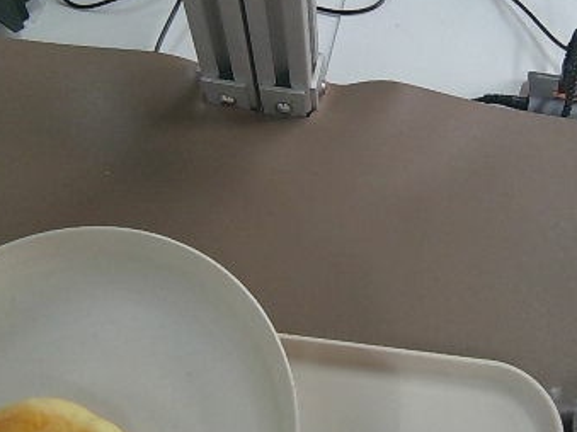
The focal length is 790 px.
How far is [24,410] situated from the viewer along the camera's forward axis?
13.87 inches

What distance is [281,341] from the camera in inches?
15.29

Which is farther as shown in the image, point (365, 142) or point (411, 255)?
point (365, 142)

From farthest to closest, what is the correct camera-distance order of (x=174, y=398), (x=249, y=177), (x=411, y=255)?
(x=249, y=177) → (x=411, y=255) → (x=174, y=398)

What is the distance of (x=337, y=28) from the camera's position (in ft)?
2.072

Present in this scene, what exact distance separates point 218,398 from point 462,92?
12.85 inches

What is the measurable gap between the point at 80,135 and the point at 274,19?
0.459ft

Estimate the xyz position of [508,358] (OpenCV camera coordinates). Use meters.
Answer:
(0.107, 0.070, 0.382)

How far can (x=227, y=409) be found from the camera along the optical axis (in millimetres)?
367

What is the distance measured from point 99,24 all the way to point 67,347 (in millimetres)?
339

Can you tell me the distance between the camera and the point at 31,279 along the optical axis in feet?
1.293

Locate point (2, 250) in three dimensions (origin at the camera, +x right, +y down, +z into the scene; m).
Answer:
(-0.131, 0.016, 0.386)

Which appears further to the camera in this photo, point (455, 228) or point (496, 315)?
point (455, 228)

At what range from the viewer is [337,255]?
41.6 centimetres

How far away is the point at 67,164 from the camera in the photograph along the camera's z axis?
456 millimetres

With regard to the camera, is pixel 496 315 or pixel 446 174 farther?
pixel 446 174

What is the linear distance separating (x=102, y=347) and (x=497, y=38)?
0.395 meters

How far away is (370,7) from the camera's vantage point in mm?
640

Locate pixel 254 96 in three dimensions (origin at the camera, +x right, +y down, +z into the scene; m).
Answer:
(-0.019, -0.068, 0.452)

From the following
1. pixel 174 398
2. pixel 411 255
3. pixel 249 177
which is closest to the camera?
pixel 174 398

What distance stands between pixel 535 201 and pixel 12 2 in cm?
42.6

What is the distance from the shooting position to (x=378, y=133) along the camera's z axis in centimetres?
45.0

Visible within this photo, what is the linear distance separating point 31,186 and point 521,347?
0.902 ft
